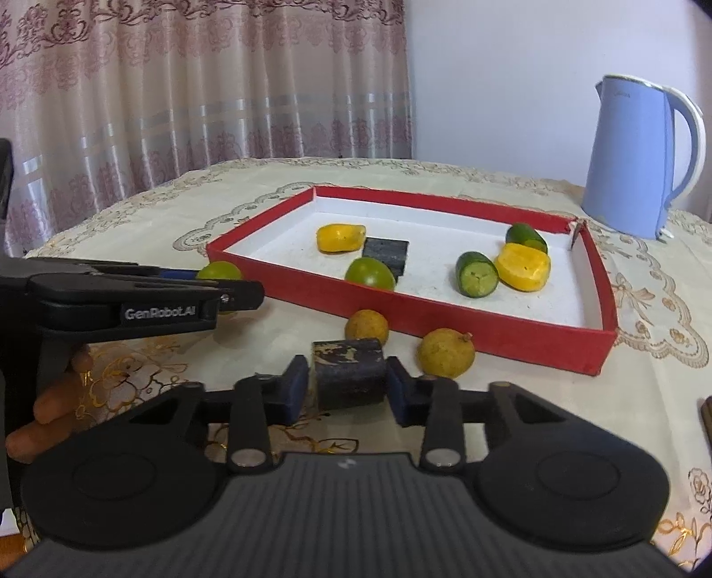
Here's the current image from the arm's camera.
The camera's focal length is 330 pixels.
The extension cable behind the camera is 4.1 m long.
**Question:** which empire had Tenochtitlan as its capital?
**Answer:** The Aztec Empire

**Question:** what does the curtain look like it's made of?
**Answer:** Fabric, partly sheer

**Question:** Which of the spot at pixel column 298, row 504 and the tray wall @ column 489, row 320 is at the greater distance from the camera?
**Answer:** the tray wall @ column 489, row 320

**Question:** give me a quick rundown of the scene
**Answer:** A table with a patterned cream cloth holds a shallow red-sided tray with green and yellow fruit-like items and a dark block in it. More small round items and another dark block sit in front of the tray, with the block right at the gripper's jaws. A second gripper is held in from the left, and there's a blue jug at the back right.

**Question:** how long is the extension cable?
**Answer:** The extension cable is 4.1 m long.

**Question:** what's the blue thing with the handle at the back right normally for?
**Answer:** It looks like a jug or kettle, normally used for holding and pouring liquids.

